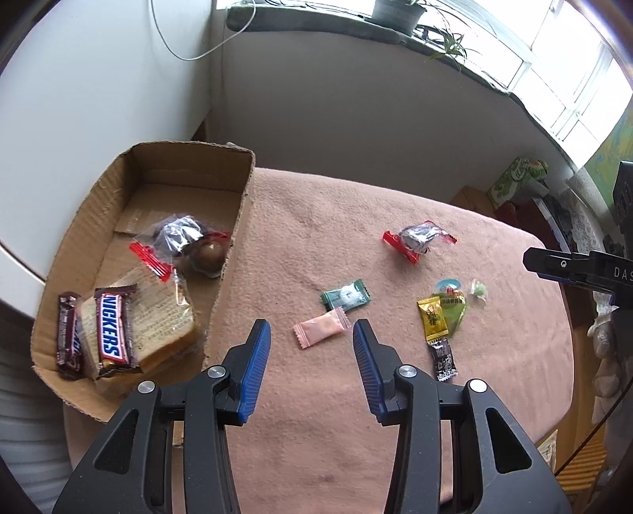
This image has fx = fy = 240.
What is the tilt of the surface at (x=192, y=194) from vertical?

approx. 89°

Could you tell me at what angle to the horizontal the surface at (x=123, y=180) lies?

approx. 82°

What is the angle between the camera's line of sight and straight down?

approx. 31°

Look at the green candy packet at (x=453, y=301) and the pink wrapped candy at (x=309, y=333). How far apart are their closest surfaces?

approx. 11.0cm

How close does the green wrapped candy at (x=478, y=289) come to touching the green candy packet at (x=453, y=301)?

approx. 3.8cm

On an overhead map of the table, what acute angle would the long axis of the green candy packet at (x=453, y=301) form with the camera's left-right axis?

approx. 80°

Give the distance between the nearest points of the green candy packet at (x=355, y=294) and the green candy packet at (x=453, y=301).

approx. 8.4cm

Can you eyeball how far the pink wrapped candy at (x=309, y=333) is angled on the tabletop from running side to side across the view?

approx. 25°

